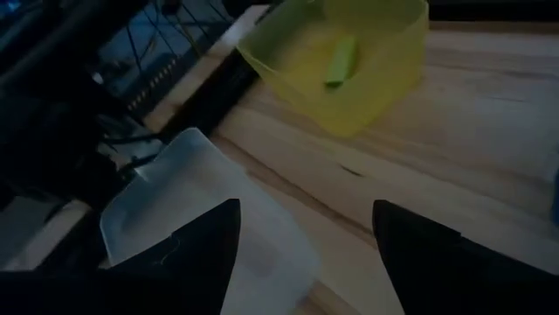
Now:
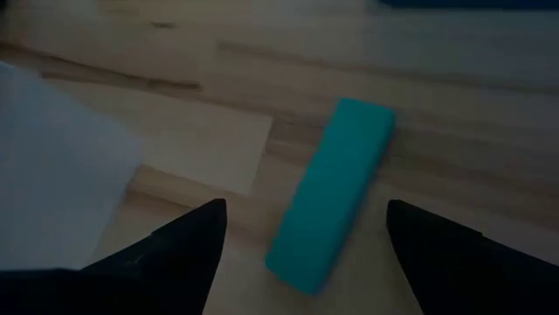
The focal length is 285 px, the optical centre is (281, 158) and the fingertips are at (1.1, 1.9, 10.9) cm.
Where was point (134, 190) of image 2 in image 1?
[311, 300]
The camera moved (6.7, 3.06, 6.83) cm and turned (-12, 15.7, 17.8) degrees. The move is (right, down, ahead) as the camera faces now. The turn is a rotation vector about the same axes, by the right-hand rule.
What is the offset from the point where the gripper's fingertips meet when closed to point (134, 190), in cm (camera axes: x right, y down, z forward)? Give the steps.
Same point in image 1: (311, 300)
Lens distortion: small
Corrected for the turn = (311, 300) rotated by (12, -15.7, -17.8) degrees = (264, 229)
Shift in x = 264 - 134 = 130 px
Pixels from centre = 264 - 281 = -17 px
Depth = (focal length · move right - pixels from centre · move ahead) / shift = (285 · 6.7 - (-17) · 6.83) / 130 = (1909.5 - (-116.11)) / 130 = 2025.61 / 130 = 15.6 cm
Right of the camera = (x - centre x) · depth / focal length = (134 - 281) · 15.6 / 285 = -8.0 cm
Down from the camera = (y - centre y) · depth / focal length = (190 - 158) · 15.6 / 285 = 1.8 cm
Offset = (right, down, depth) - fingertips = (-8.0, 1.8, 15.6) - (1.1, 1.9, 10.9) = (-9.1, -0.1, 4.7) cm
Between the fingers? no
